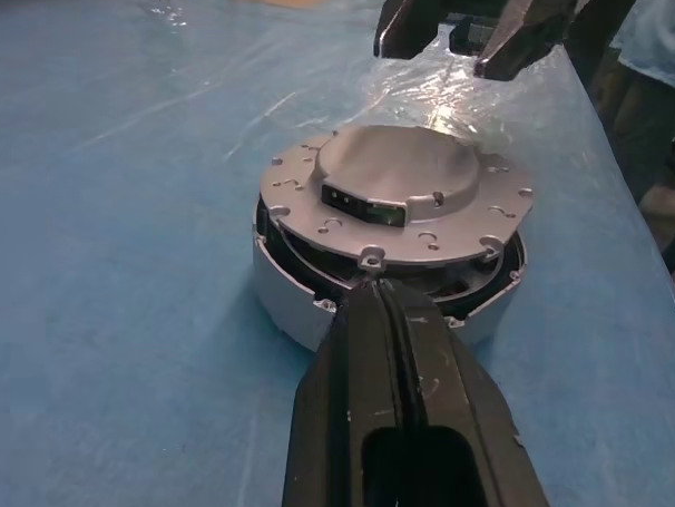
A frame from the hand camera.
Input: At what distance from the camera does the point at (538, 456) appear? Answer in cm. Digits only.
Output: 12.3
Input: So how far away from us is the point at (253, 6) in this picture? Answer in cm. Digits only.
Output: 55.4
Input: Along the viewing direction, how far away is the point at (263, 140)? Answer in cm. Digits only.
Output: 26.5
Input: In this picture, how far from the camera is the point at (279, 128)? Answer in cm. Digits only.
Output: 27.9
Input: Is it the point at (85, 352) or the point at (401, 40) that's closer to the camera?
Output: point at (85, 352)
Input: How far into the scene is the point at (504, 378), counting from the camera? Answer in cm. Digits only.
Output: 14.4
